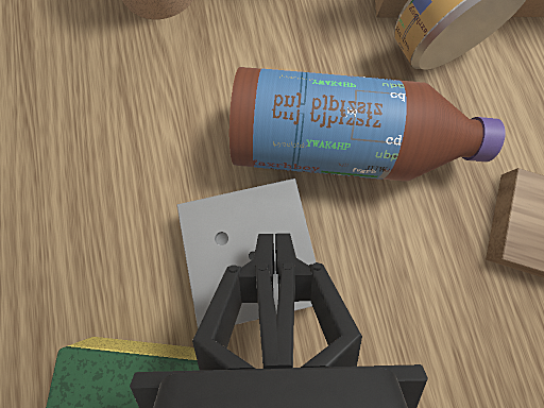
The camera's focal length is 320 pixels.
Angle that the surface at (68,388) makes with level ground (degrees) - 0°
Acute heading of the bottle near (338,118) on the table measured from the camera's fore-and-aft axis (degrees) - 82°
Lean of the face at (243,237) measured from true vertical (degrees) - 90°
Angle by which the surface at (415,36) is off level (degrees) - 84°
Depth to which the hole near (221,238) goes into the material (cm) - 0.6 centimetres
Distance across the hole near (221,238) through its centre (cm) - 0.9 centimetres
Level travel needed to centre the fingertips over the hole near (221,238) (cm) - 3.7 centimetres
